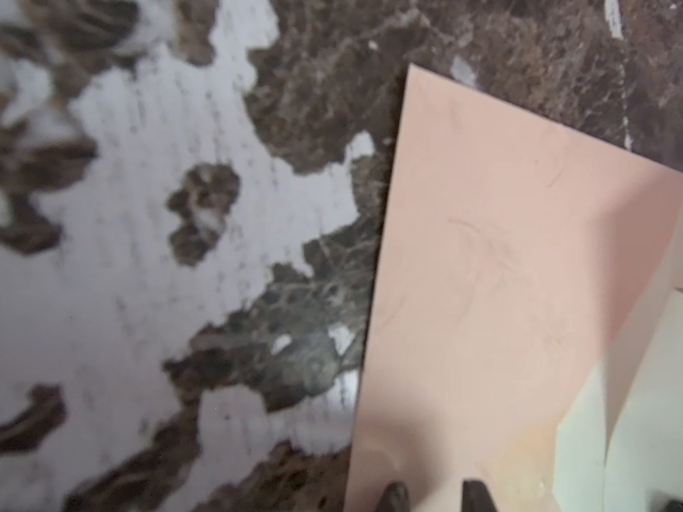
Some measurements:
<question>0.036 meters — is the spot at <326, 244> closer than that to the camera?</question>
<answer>nope</answer>
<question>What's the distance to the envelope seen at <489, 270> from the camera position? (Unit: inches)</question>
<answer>4.0 inches</answer>
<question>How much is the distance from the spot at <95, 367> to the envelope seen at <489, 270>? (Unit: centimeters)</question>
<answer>7.3 centimeters</answer>
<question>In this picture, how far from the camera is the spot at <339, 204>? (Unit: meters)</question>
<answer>0.085 meters</answer>
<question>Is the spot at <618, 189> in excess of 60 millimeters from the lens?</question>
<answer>yep</answer>
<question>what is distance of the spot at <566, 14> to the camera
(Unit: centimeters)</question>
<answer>10.4 centimeters</answer>
